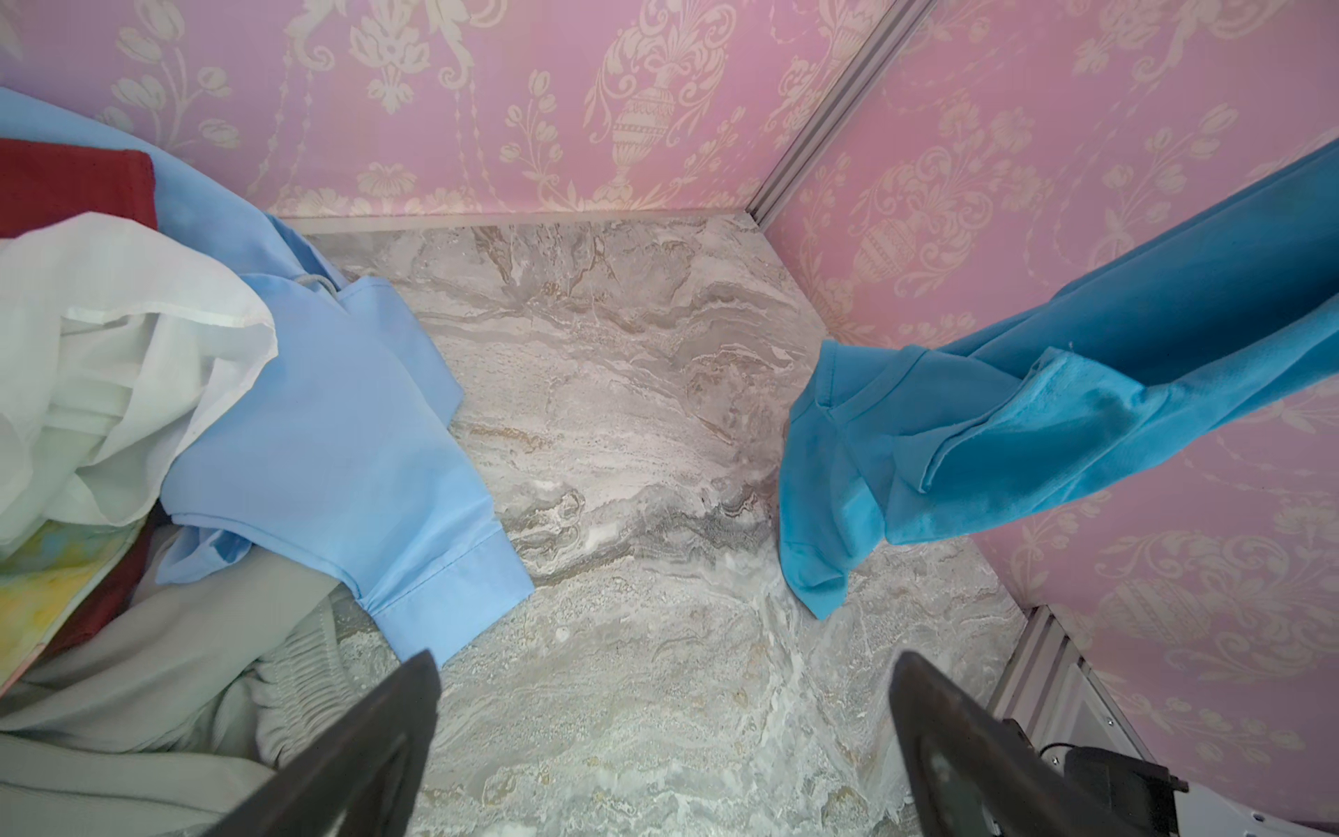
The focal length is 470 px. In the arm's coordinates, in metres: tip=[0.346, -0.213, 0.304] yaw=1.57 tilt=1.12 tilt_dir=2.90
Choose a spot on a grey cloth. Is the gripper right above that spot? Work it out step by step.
Grey cloth: pixel (141, 727)
Where the gripper would land: (462, 730)
Gap right in the image ~ -0.148 m
Gap up in the image ~ -0.001 m
Image right, in the arm's axes = (cos(yaw), sin(yaw)) = (cos(1.57), sin(1.57)) = (0.001, 1.000)
Image up, in the arm's axes = (-sin(yaw), cos(yaw)) = (-1.000, 0.001)
Move = gap right * image right + gap up * image up = -0.148 * (0.001, 1.000) + (-0.001) * (-1.000, 0.001) = (0.001, -0.148) m
Target = tip + move = (0.346, -0.213) + (0.001, -0.148) = (0.347, -0.361) m
Distance to move = sqrt(0.001**2 + (-0.148)**2) = 0.148 m
Lined up (within 0.02 m)? 0.148 >= 0.02, so no
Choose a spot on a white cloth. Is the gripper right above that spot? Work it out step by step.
White cloth: pixel (137, 333)
Where the gripper would land: (462, 730)
Gap right in the image ~ -0.212 m
Gap up in the image ~ 0.163 m
Image right, in the arm's axes = (cos(yaw), sin(yaw)) = (cos(1.57), sin(1.57)) = (0.001, 1.000)
Image up, in the arm's axes = (-sin(yaw), cos(yaw)) = (-1.000, 0.001)
Move = gap right * image right + gap up * image up = -0.212 * (0.001, 1.000) + 0.163 * (-1.000, 0.001) = (-0.163, -0.212) m
Target = tip + move = (0.346, -0.213) + (-0.163, -0.212) = (0.183, -0.425) m
Distance to move = sqrt((-0.163)**2 + (-0.212)**2) = 0.267 m
Lined up (within 0.02 m)? 0.267 >= 0.02, so no
